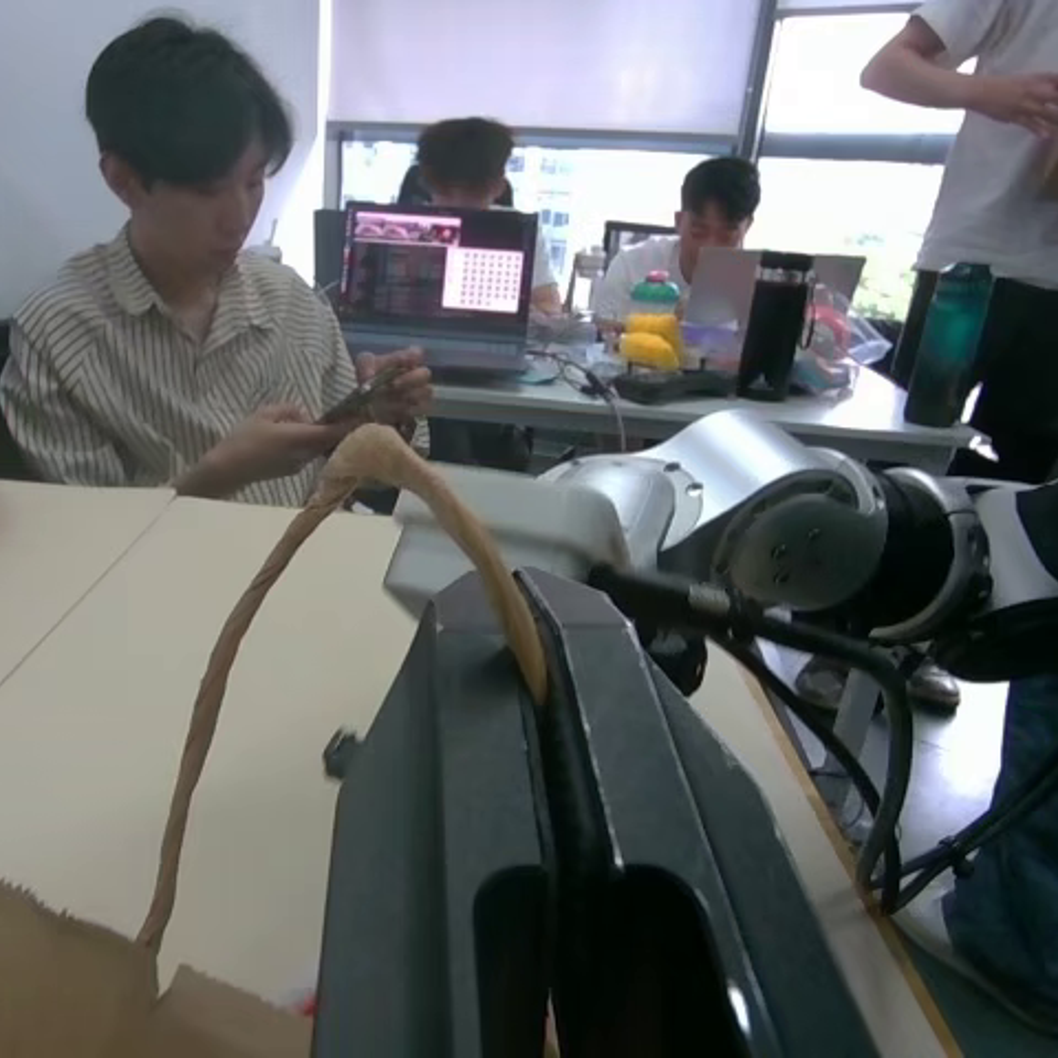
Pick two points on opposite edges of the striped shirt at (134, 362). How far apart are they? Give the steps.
Physical size: about 38.6 cm
Endpoints: (6, 420), (306, 286)
Apparent size = sqrt((306 - 6)^2 + (420 - 286)^2) = 329 px
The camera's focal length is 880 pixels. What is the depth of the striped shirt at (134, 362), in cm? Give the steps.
Depth = focal length * physical size / apparent size = 880 * 38.6 / 329 = 103.2 cm
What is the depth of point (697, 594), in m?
0.236
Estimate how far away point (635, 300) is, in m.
1.503
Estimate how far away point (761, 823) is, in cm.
6.2
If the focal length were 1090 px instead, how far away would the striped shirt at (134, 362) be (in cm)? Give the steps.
Depth = focal length * physical size / apparent size = 1090 * 38.6 / 329 = 127.9 cm
